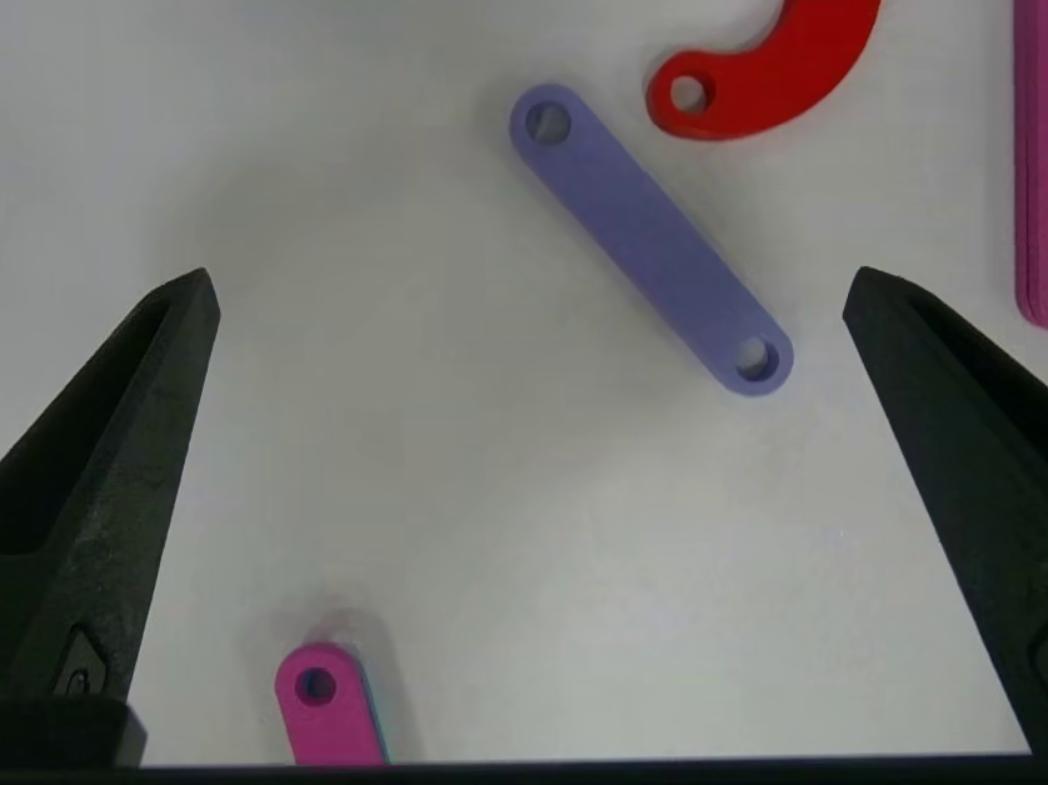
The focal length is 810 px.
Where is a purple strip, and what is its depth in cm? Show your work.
Location: (647, 241)
Endpoints: (522, 95), (777, 386)
Span in pixels = √((777 − 522)² + (386 − 95)²) = 387 px
Physical span ≈ 8.7 cm
Distance = focal length × physical span ÷ span in pixels = 810 × 8.7 ÷ 387 = 18.2 cm
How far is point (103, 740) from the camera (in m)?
0.06
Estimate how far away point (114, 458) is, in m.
0.08
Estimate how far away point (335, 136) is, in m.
0.19
